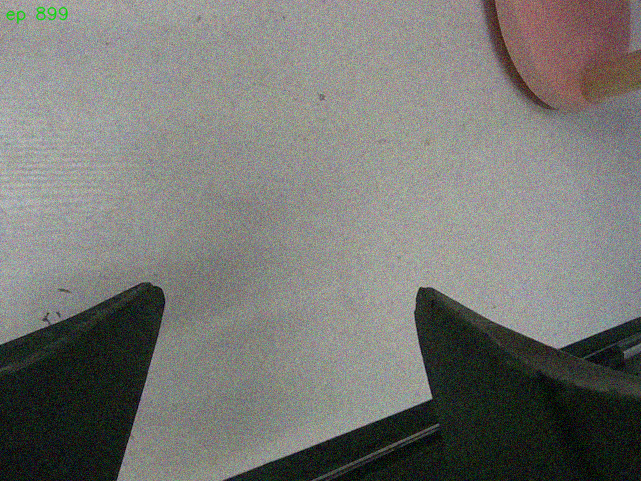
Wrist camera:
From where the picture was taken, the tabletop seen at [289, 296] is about 266 millimeters away.
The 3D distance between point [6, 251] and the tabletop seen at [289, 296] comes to 149 millimeters.
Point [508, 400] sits 83 millimeters from the camera.
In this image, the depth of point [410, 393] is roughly 318 millimeters.
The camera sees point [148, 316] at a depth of 135 millimeters.
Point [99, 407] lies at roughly 103 millimeters from the camera.
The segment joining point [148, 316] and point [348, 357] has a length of 179 millimeters.
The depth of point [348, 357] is 289 millimeters.
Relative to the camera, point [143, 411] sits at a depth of 221 millimeters.
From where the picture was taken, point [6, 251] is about 190 millimeters away.
